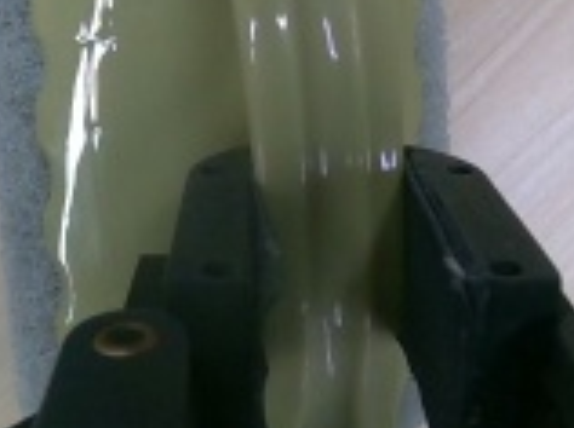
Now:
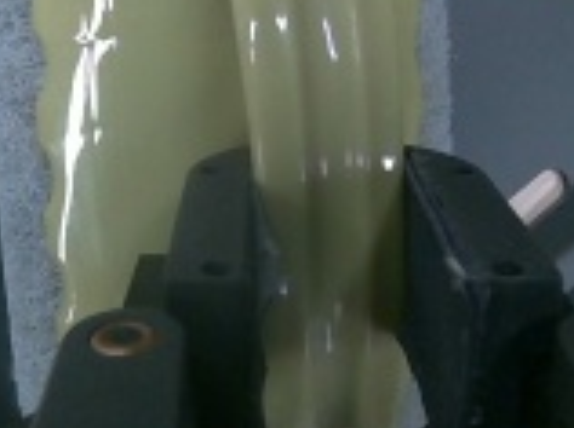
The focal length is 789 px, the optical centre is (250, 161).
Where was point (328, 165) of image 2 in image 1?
moved
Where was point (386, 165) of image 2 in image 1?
moved
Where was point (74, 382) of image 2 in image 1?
on the gripper
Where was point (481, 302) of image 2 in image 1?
on the gripper
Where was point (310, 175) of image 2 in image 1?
moved
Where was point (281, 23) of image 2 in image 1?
moved
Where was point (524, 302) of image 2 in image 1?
on the gripper
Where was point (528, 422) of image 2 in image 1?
on the gripper
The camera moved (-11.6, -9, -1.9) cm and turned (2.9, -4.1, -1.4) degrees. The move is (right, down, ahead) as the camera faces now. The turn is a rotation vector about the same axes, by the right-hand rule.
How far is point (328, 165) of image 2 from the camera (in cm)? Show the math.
In image 1: it moved, so can't triangulate
Depth by eye ≈ 9.4 cm
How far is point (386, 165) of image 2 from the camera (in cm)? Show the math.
In image 1: it moved, so can't triangulate
Depth by eye ≈ 9.7 cm
